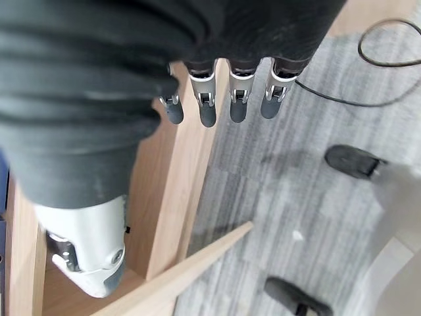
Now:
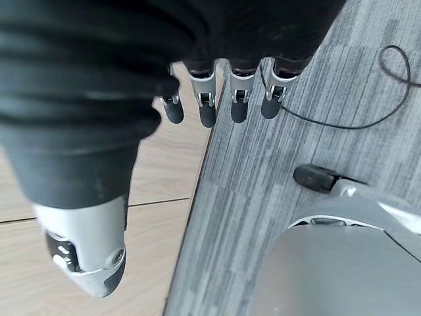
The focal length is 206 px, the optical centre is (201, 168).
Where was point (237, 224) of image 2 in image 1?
[250, 210]
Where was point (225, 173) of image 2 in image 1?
[235, 158]
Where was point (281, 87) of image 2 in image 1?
on the gripper
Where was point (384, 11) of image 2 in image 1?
out of view
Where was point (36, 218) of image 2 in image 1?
hidden
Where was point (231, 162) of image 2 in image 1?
[242, 146]
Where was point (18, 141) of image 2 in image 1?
on the gripper
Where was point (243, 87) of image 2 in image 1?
on the gripper
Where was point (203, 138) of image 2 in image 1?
hidden
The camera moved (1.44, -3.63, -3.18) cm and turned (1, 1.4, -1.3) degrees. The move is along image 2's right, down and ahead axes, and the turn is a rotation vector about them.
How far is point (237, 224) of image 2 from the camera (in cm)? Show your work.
Same point in image 1: (250, 210)
Lens distortion: small
Without the rotation = (250, 210) rotated by (-1, -1.4, 1.3) degrees = (244, 215)
Shift in y = 215 - 224 = -9 px, too small to triangulate
Estimated depth ≈ 67.8 cm
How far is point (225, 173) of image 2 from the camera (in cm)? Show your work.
Same point in image 1: (235, 158)
Lens distortion: small
Without the rotation = (235, 158) rotated by (-1, -1.4, 1.3) degrees = (230, 162)
Shift in y = 162 - 173 = -11 px
Pixels from centre = 162 - 168 = -6 px
Depth = (focal length * move down - pixels from centre * move ahead) / shift = (206 * (-3.63) - (-6) * (-3.18)) / (-11) = (-747.78 - 19.08) / (-11) = -766.86 / (-11) = 69.7 cm
